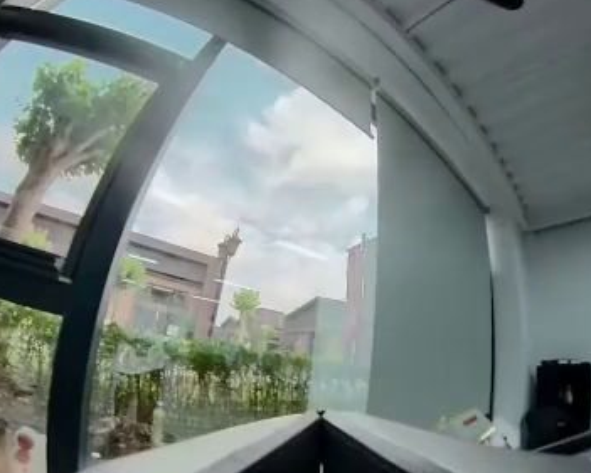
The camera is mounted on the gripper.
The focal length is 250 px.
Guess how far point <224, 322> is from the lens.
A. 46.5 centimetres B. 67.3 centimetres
B
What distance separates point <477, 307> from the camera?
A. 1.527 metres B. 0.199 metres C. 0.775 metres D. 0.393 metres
A
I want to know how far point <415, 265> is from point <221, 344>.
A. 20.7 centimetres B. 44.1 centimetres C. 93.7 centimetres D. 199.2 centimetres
C
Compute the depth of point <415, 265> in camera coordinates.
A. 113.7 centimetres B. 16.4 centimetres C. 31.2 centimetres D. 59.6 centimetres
A
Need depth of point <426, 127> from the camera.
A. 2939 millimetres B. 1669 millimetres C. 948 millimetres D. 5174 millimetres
B
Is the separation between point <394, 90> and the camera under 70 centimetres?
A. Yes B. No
B
